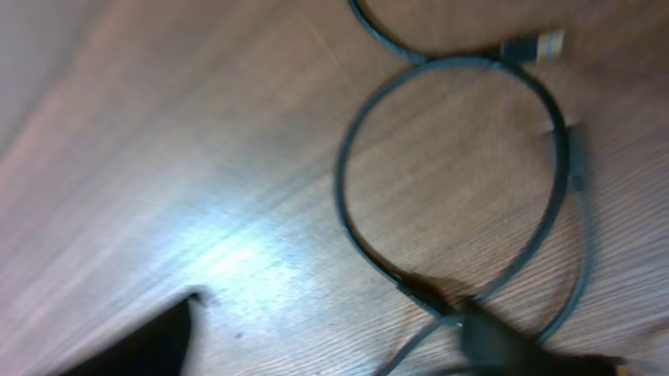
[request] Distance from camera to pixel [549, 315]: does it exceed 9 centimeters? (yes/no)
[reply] Yes.
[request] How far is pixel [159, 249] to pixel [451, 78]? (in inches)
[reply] 12 inches.
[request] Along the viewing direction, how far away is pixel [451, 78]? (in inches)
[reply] 8 inches.
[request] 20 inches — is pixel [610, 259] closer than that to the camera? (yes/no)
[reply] Yes.
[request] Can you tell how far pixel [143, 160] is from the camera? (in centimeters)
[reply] 32 centimeters.
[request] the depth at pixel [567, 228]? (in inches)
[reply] 8 inches.
